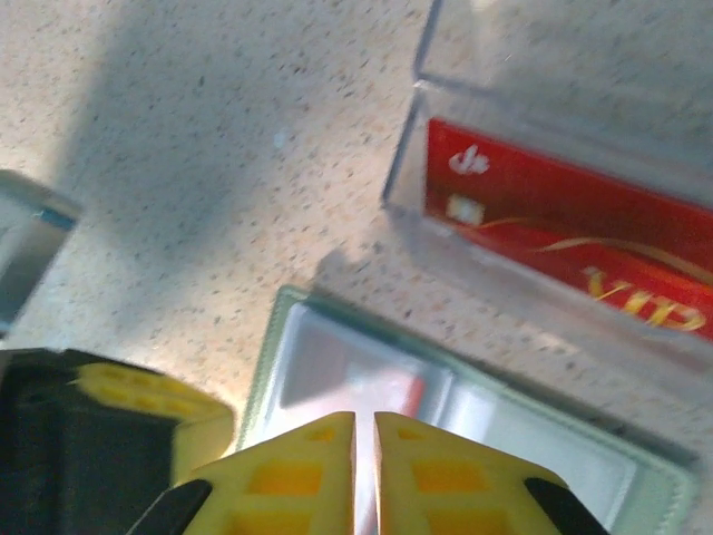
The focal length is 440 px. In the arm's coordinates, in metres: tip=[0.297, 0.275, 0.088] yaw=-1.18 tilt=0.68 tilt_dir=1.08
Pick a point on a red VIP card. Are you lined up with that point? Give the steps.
Red VIP card: pixel (632, 245)
Where the gripper would land if lowered straight down: (456, 376)
Error right in the picture ≈ 0.054 m
Error up in the picture ≈ 0.041 m
Picture right, in the arm's axes = (cos(yaw), sin(yaw)) = (cos(-1.18), sin(-1.18)) = (0.381, -0.925)
Picture up, in the arm's axes = (-sin(yaw), cos(yaw)) = (0.925, 0.381)
Move = error right × picture right + error up × picture up = 0.054 × (0.381, -0.925) + 0.041 × (0.925, 0.381) = (0.058, -0.034) m
New position = tip + move = (0.297, 0.275) + (0.058, -0.034) = (0.355, 0.241) m
Length of the move = √(0.058² + (-0.034)²) = 0.067 m
Lined up (within 0.02 m)? 0.067 ≥ 0.02, so no
